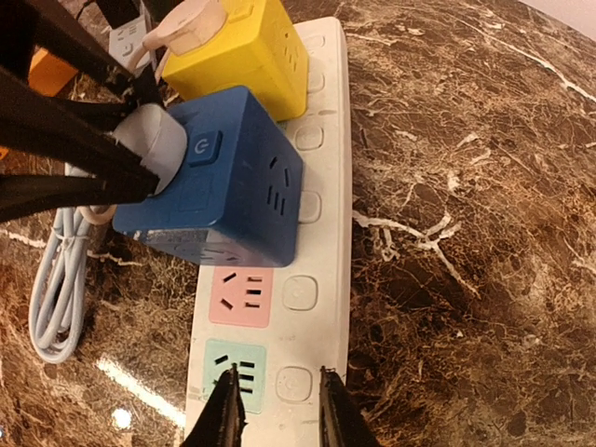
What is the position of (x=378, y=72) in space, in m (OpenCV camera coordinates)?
(0.073, -0.125, 0.235)

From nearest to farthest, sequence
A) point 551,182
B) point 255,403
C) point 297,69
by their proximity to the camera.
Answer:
point 255,403
point 297,69
point 551,182

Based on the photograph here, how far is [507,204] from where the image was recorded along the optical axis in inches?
7.34

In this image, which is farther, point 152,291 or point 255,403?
point 152,291

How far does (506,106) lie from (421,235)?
147 mm

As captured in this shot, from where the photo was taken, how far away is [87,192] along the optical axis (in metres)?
0.089

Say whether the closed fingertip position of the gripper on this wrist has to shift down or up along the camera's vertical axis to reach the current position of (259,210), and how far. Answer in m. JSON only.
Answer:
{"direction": "up", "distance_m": 0.057}

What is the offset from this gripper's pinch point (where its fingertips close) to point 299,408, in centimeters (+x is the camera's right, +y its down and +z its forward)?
(0.4, 2.9, 3.0)

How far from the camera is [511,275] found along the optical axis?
0.171 metres

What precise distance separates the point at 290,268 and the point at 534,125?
237 millimetres

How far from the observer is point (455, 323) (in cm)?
16.7

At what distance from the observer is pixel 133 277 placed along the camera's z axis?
0.199m

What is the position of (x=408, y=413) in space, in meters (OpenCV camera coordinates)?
(0.068, 0.109, 0.153)

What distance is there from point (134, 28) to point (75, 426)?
1.126 ft

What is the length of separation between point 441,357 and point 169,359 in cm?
16.5

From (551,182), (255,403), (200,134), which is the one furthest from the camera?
(551,182)

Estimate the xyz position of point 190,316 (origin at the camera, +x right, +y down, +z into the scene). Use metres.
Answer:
(-0.061, 0.057, 0.186)

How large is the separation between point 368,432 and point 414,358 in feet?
0.394

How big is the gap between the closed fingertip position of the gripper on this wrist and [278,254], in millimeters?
57

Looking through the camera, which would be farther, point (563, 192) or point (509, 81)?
point (509, 81)

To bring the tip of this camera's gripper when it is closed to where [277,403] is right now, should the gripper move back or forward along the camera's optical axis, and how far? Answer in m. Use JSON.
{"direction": "forward", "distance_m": 0.034}

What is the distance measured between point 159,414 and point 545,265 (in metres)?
0.273

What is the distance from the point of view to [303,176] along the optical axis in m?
0.160

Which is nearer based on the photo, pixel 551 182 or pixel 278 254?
pixel 278 254

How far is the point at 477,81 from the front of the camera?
0.224m

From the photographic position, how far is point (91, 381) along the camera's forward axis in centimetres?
17.6

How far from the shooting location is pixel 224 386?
0.269 feet
